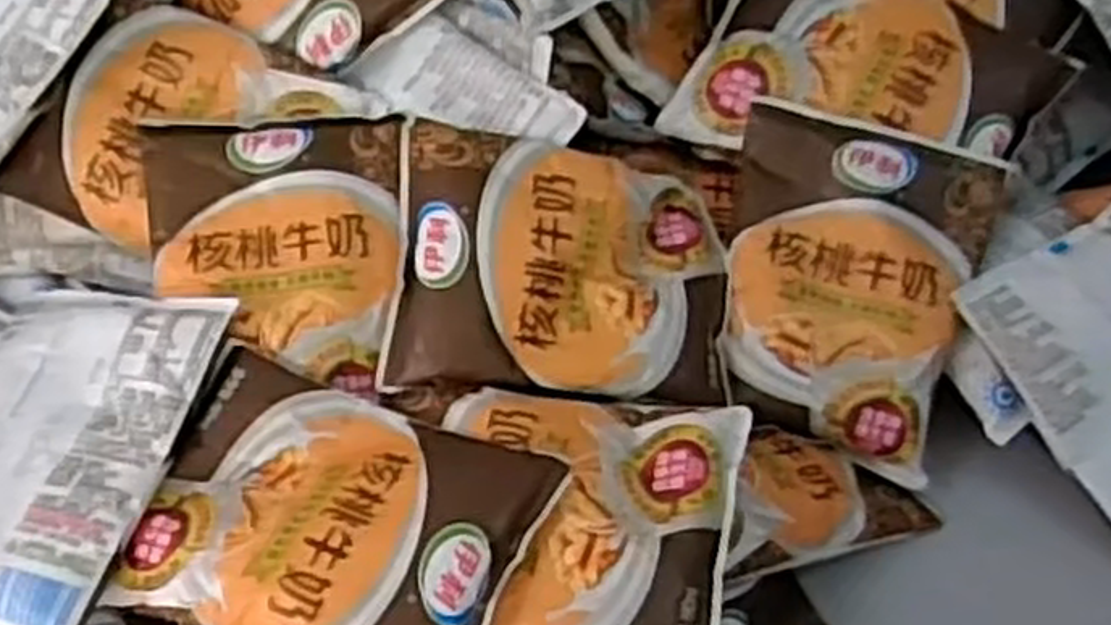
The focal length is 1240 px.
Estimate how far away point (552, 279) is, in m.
0.433
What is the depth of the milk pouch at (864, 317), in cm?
46.1
